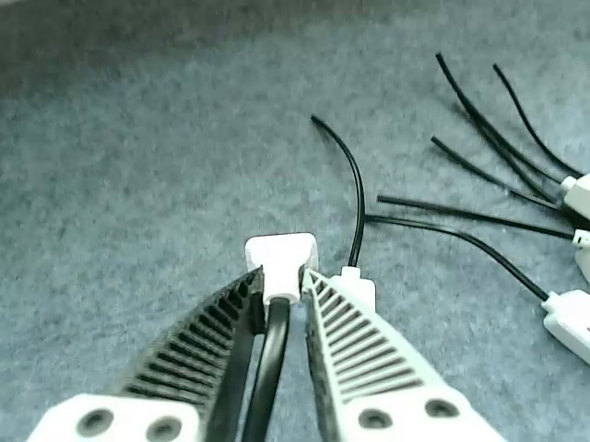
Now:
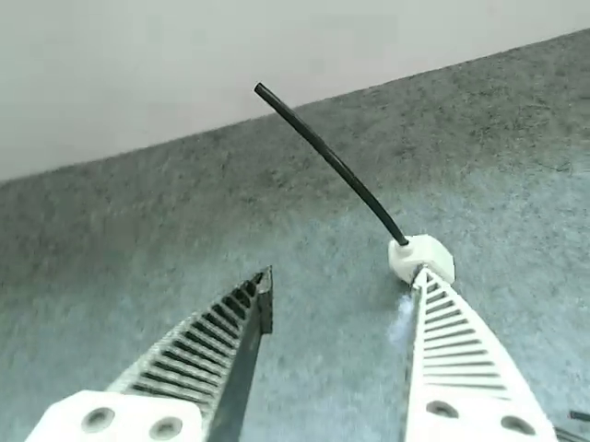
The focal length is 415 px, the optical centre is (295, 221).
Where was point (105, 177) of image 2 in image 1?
out of view
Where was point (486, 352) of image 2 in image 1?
on the gripper
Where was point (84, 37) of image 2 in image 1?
out of view
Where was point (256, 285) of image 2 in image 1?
on the gripper
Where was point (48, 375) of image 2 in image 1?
out of view
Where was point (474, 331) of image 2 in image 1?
on the gripper
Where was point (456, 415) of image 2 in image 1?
on the gripper
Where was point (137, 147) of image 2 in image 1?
out of view
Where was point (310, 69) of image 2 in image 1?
out of view
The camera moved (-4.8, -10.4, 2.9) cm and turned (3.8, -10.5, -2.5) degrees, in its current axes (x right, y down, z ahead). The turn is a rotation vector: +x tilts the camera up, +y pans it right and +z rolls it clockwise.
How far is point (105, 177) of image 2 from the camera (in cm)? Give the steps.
Same point in image 1: out of view, so can't triangulate
Estimated depth ≈ 36.0 cm
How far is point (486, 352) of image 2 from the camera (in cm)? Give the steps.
Same point in image 1: it moves with the camera, so can't triangulate
Estimated depth ≈ 8.3 cm
